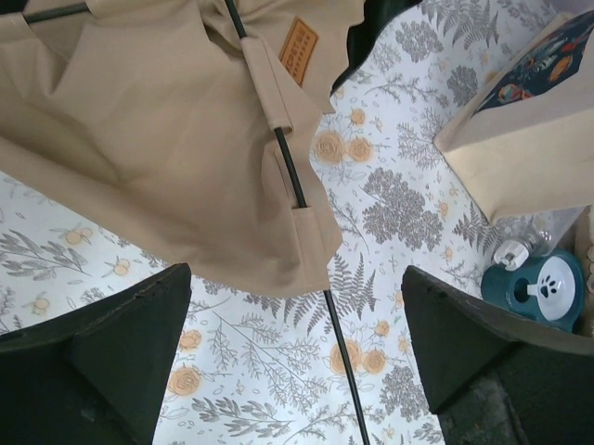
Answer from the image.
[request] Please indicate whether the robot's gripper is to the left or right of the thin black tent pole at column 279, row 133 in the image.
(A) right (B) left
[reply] A
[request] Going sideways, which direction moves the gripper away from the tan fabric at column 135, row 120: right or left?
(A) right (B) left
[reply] A
